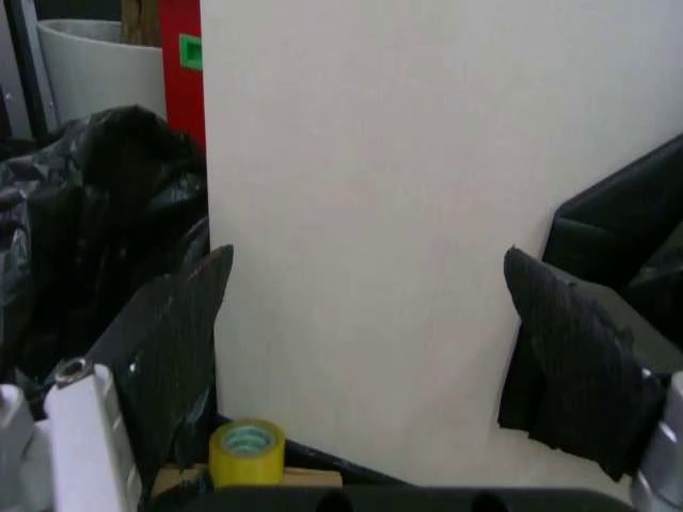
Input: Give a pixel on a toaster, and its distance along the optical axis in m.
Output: I can't tell, because I don't see any toaster.
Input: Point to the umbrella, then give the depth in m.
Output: This photo doesn't show any umbrella.
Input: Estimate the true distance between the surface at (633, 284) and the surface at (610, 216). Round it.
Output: 0.06 m
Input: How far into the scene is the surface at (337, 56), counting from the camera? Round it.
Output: 0.41 m
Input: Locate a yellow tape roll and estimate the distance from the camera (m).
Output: (247, 451), 0.55 m
